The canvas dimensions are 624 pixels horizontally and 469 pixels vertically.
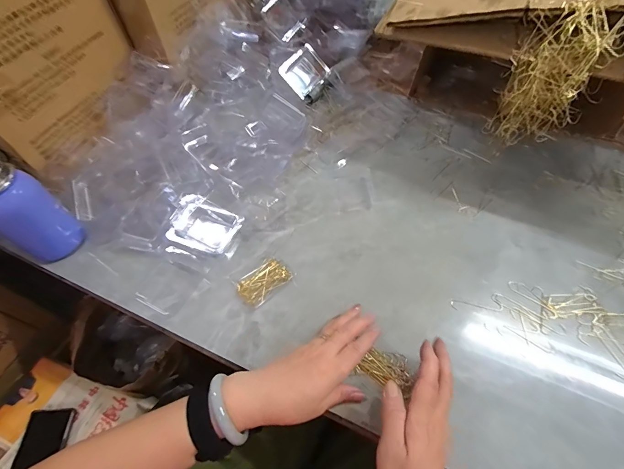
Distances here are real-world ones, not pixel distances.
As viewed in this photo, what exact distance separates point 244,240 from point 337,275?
0.497ft

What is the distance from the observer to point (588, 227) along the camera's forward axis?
0.492 meters

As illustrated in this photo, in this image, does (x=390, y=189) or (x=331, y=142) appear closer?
(x=390, y=189)

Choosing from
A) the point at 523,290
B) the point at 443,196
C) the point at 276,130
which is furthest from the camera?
the point at 276,130

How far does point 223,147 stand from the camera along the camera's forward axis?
1.895 ft

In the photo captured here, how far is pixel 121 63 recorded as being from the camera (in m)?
0.592

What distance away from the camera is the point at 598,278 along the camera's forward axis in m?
0.444

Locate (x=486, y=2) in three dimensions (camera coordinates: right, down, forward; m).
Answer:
(0.222, -0.296, 0.418)

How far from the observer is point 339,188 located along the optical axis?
1.796 feet

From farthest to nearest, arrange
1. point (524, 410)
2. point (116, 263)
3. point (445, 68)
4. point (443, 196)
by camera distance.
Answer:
point (445, 68) → point (443, 196) → point (116, 263) → point (524, 410)

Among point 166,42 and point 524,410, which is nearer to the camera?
point 524,410

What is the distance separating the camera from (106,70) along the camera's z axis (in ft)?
1.898

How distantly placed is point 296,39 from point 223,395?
67.7 cm

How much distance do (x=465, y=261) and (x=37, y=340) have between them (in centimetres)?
85.2

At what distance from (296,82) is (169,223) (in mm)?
396

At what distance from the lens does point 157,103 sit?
606mm

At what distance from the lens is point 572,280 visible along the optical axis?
1.447 ft

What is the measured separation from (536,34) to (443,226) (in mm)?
261

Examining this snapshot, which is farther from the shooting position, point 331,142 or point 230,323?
point 331,142

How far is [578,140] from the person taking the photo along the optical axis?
1.971 ft

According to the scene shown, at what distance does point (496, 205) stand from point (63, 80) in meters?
0.721

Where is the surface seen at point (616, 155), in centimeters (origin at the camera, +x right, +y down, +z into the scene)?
(53.8, -13.8, 57.8)

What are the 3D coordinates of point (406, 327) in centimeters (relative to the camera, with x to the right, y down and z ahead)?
(11.8, 11.6, 41.2)
